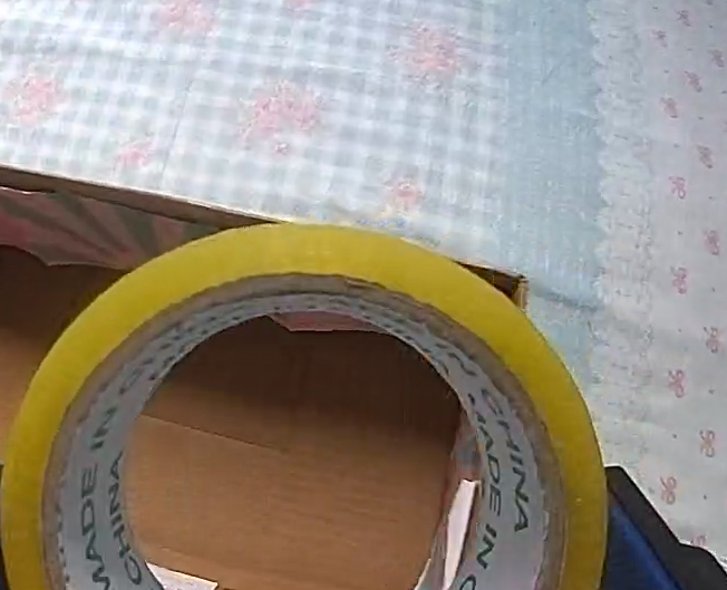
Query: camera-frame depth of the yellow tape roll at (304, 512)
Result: About 0.33 m
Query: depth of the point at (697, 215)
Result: About 0.39 m
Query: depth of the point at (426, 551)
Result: About 0.33 m
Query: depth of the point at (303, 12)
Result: About 0.43 m
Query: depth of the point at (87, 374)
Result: About 0.09 m
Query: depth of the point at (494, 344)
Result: About 0.10 m
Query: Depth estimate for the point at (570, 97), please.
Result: About 0.41 m
